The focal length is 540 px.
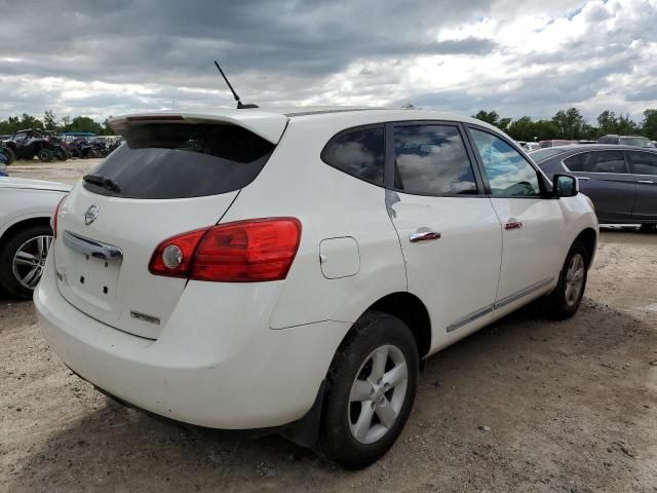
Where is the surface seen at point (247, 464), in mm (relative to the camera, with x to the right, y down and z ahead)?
(-387, 1048, 2613)

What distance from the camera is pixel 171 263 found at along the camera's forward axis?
2.04m

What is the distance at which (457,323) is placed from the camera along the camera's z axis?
307 centimetres

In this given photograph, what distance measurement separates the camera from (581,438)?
2.88 metres

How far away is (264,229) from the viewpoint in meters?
2.04

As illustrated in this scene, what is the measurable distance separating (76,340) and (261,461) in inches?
40.7

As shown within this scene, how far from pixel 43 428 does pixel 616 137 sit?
2376 centimetres

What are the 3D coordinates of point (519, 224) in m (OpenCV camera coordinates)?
(1.25, -0.14, 3.56)

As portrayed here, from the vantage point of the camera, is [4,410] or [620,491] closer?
[620,491]

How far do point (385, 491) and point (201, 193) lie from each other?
60.1 inches

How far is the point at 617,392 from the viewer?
134 inches

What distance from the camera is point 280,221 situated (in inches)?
81.8

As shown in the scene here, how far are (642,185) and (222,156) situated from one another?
30.0ft

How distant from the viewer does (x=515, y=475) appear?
255 centimetres

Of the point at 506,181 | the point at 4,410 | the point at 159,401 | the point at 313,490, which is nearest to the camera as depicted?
the point at 159,401

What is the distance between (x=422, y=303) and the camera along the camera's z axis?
2.73 m

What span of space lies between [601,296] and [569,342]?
158cm

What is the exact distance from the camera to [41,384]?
3404 mm

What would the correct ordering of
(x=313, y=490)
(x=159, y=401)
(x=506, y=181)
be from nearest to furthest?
(x=159, y=401) < (x=313, y=490) < (x=506, y=181)

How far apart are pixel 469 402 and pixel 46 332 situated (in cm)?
234

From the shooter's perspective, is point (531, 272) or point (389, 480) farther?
point (531, 272)

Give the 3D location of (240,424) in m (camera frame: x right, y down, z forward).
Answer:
(-0.33, 0.67, 2.06)

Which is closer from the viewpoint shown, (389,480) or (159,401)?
(159,401)
